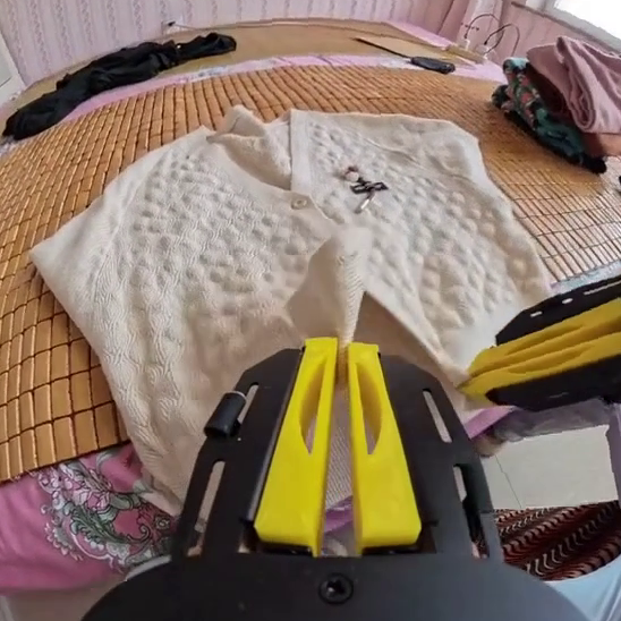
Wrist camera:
the surface at 71,289 / the surface at 533,90 distance (inches)	41.7
depth at the surface at 369,520 (inches)	2.3
the surface at 588,132 observed depth (inches)	19.4
front-most of the surface at 120,181, the surface at 71,289	surface at 71,289
